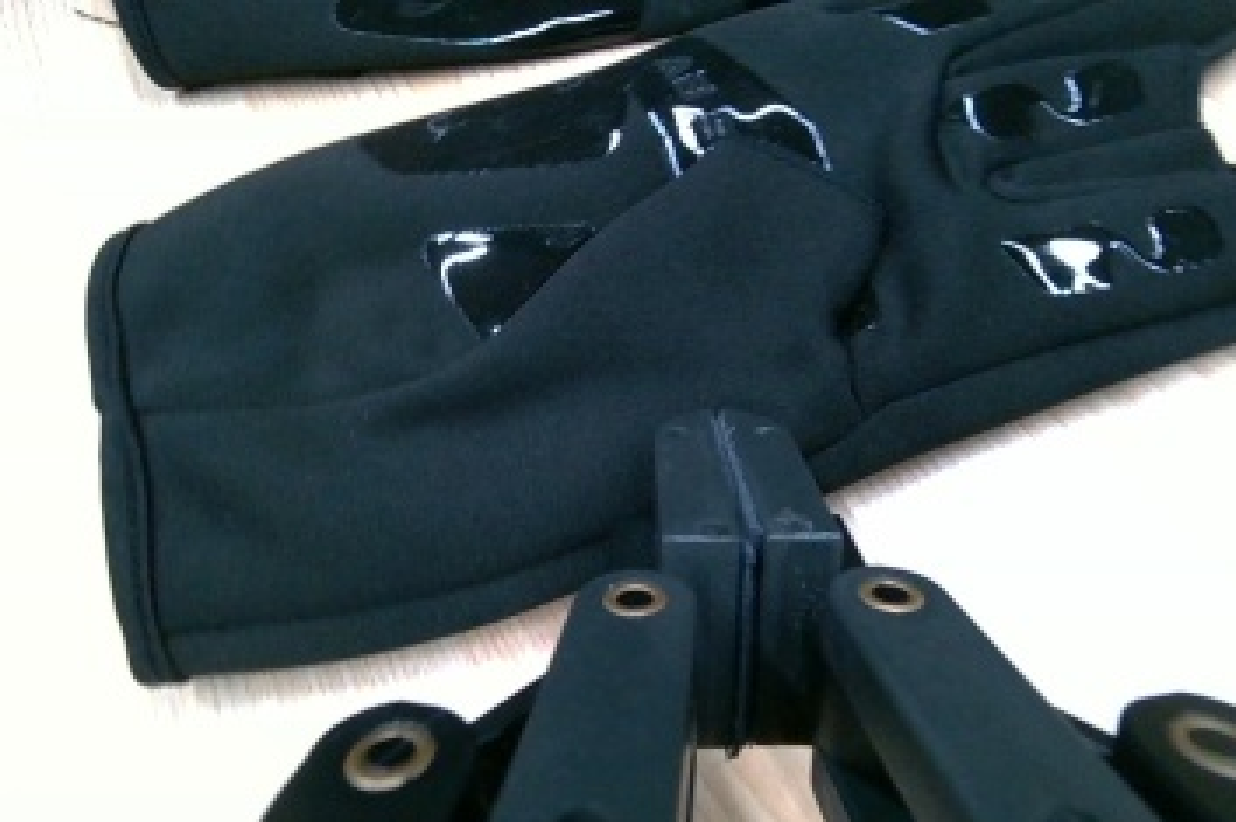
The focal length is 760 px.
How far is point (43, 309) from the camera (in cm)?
16.0
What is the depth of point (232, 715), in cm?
10.1
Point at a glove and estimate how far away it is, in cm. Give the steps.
Pixel: (866, 222)
Edges: (106, 479), (1201, 133)
Span in the image = √((1201 − 106)² + (479 − 133)²) = 1148 px
Real span ≈ 22.2 cm
Depth = focal length × real span / span in the image = 760 × 22.2 / 1148 = 14.7 cm
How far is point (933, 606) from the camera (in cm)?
6.8
